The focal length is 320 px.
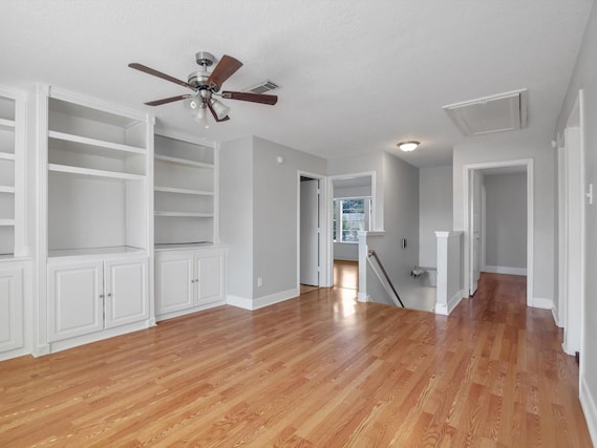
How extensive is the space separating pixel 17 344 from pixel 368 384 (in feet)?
10.0

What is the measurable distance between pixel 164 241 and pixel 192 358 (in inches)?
83.5

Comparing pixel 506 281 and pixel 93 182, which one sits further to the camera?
pixel 506 281

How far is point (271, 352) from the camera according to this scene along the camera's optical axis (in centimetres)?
299

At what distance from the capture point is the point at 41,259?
9.18ft

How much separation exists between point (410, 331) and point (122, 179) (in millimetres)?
3865

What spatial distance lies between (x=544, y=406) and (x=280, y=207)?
144 inches

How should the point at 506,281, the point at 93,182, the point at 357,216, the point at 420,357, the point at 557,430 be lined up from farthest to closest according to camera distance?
the point at 357,216 → the point at 506,281 → the point at 93,182 → the point at 420,357 → the point at 557,430

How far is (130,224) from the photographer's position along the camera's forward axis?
12.7 feet

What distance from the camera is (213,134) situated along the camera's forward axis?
4.41 m

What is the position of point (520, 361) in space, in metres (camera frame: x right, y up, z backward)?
(1.91, -1.18, -2.84)

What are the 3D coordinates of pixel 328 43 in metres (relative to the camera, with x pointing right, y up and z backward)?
(0.20, 1.24, -2.20)

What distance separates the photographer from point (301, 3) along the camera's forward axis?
1808 millimetres

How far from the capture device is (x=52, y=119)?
3358 millimetres

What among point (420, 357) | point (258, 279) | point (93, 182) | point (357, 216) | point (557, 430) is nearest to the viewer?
point (557, 430)

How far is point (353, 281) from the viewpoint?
6.84 metres

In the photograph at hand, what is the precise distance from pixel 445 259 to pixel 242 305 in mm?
2795

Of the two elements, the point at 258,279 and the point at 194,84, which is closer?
the point at 194,84

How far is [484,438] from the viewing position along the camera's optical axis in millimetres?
1828

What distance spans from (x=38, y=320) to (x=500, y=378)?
3.92 metres

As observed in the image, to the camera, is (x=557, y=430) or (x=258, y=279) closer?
(x=557, y=430)

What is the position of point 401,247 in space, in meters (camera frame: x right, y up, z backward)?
(2.03, -0.46, -6.45)

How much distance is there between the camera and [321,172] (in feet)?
19.4
